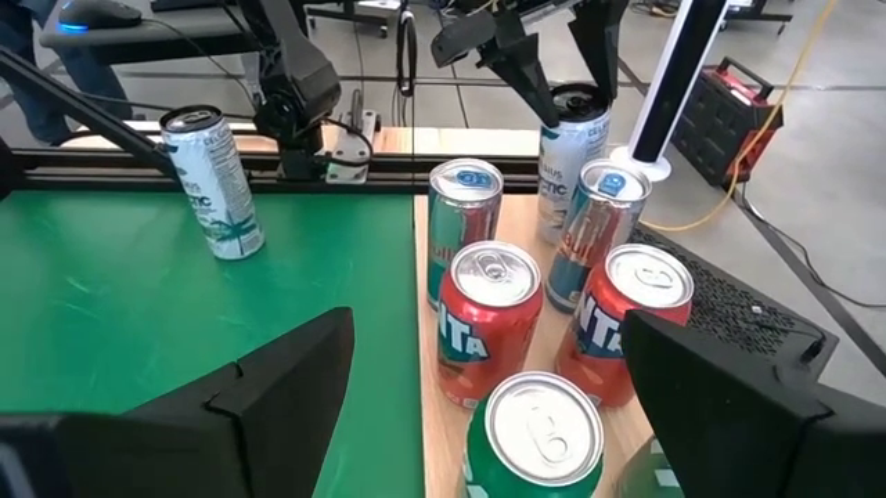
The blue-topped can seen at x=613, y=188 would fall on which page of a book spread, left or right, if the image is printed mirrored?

left

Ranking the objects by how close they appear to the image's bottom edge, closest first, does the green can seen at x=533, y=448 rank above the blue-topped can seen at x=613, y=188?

yes

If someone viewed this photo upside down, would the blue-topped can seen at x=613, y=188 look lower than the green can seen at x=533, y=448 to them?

yes

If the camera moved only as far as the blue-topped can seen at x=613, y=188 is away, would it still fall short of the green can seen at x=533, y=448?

no

